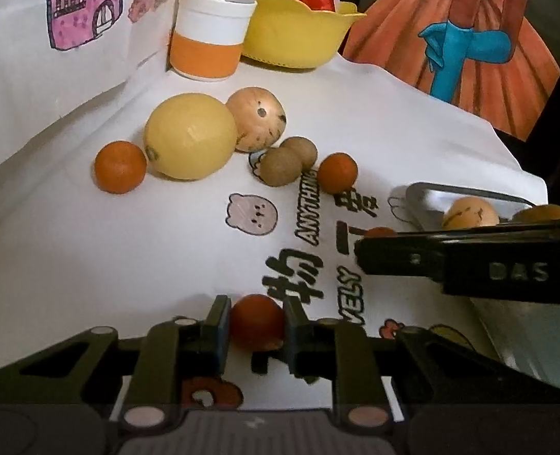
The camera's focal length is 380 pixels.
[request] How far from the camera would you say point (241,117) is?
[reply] 10.5 inches
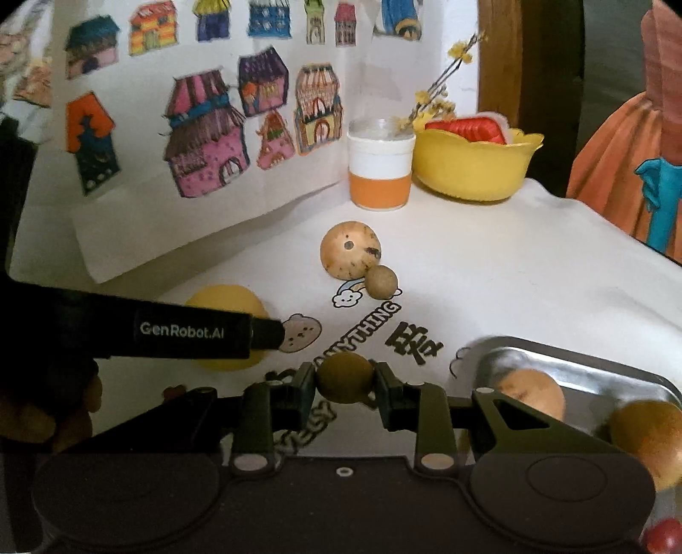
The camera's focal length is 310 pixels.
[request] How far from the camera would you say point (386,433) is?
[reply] 6.7 inches
